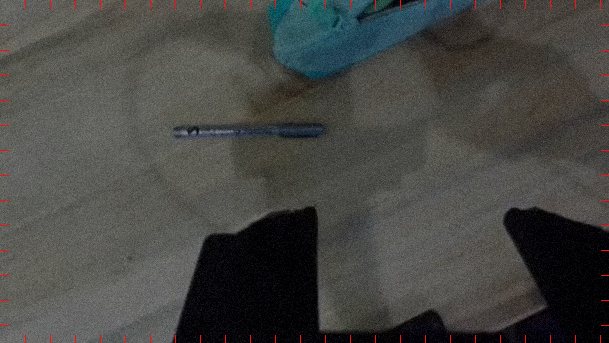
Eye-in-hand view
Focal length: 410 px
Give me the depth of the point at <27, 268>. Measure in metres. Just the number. 0.41
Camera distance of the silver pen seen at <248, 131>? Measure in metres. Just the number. 0.40
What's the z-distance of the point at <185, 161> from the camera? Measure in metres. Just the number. 0.41
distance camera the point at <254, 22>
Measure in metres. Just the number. 0.39
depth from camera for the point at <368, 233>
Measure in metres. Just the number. 0.44
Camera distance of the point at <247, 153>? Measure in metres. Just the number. 0.41
